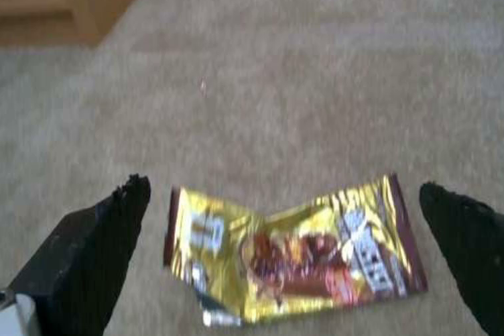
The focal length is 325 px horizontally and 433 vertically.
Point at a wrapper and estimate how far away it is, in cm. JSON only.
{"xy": [289, 257], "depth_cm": 27.0}
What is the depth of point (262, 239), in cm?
27.7
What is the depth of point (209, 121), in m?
0.406
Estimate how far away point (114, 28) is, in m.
0.615
